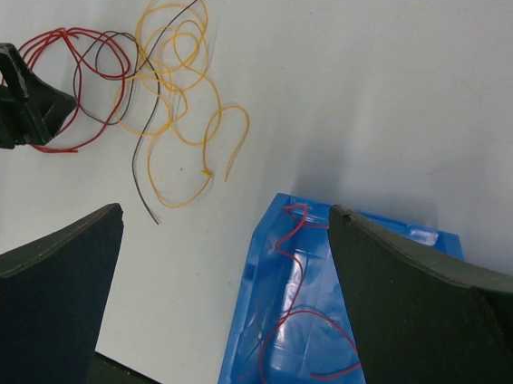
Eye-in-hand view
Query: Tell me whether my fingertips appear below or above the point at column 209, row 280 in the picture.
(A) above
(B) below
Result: A
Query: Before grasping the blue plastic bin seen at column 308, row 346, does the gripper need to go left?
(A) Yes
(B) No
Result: B
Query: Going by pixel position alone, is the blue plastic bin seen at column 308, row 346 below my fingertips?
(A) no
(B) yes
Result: B
